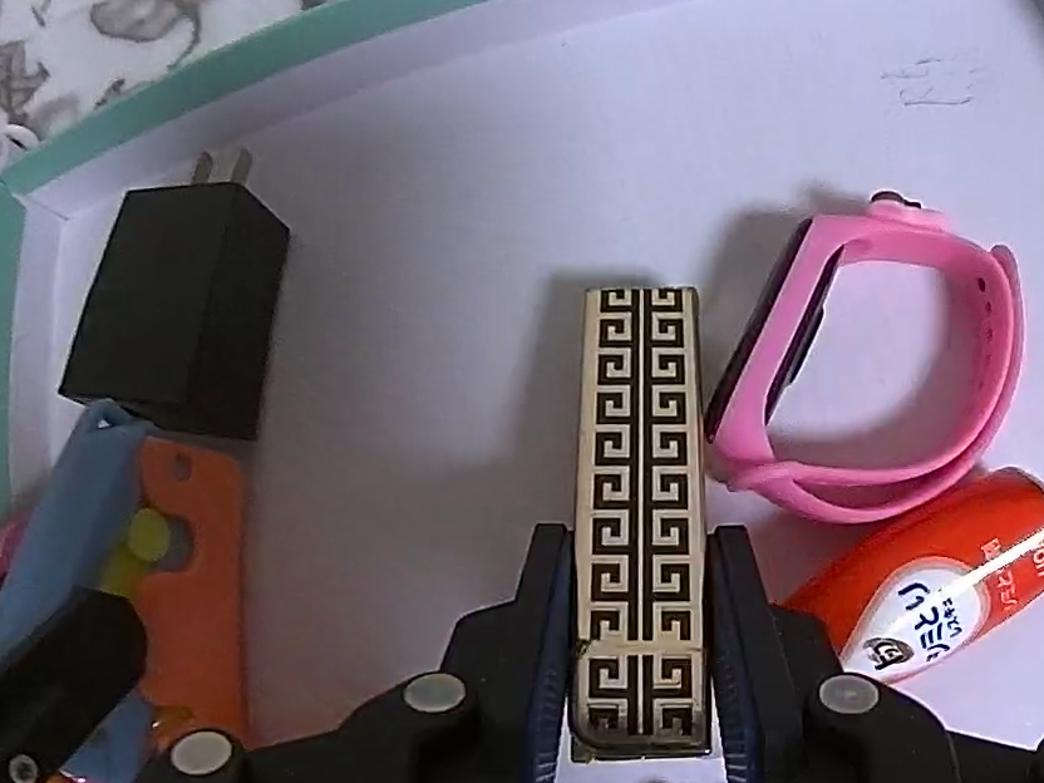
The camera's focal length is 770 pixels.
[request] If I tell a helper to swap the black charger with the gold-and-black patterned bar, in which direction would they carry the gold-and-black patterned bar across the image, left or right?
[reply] left
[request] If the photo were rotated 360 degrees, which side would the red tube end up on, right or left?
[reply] right
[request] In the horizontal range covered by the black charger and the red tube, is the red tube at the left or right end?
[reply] right
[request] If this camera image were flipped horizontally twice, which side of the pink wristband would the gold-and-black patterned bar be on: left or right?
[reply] left
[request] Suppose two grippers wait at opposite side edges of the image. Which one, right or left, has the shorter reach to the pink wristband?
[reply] right
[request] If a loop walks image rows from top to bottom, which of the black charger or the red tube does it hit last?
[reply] the red tube
